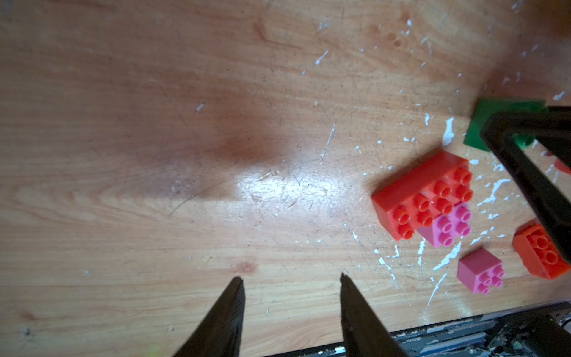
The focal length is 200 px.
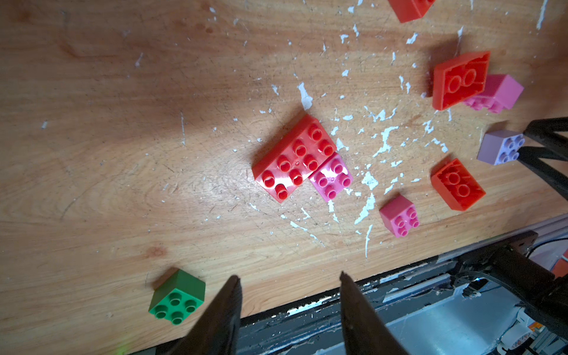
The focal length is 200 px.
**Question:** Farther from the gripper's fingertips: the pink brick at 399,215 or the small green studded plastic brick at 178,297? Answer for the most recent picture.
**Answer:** pink brick

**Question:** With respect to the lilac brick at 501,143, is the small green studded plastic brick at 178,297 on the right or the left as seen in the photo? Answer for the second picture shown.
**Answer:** left

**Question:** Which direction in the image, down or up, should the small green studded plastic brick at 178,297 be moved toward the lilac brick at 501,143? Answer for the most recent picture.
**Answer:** up

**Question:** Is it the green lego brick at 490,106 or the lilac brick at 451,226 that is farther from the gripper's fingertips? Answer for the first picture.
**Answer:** green lego brick

